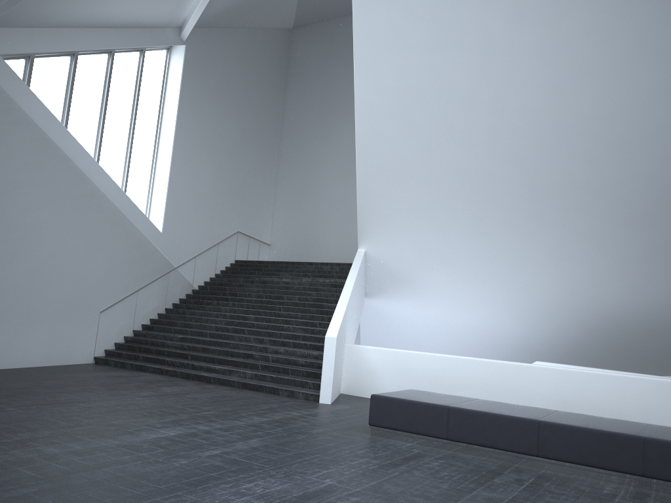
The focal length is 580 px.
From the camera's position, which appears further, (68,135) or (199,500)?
(68,135)

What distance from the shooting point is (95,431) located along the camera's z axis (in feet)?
22.5

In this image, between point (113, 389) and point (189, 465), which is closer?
point (189, 465)

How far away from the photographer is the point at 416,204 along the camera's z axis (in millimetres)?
14431

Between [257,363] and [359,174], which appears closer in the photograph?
[257,363]

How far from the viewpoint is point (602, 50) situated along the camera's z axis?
31.0 ft

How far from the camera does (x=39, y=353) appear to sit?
12725 mm

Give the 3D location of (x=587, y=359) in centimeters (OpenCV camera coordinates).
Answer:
(637, 274, 1470)

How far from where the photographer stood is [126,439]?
21.7 ft

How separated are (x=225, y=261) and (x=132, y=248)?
579cm

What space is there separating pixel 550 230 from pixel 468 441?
21.5 feet

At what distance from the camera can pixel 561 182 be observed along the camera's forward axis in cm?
1159

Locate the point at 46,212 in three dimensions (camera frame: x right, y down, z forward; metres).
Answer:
(-6.31, -0.85, 12.70)

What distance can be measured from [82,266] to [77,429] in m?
7.86

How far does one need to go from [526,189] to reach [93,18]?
10.4 meters

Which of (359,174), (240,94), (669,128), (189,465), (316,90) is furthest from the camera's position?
(316,90)

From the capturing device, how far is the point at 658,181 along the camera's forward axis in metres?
10.4

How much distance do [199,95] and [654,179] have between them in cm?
1370

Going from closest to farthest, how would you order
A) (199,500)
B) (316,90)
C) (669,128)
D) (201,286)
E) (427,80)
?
(199,500) → (669,128) → (427,80) → (201,286) → (316,90)

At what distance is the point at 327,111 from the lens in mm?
24966

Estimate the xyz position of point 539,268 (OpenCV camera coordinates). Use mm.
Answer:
(4741, 388, 13498)

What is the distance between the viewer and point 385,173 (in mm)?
14295

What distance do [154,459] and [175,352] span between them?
849 centimetres
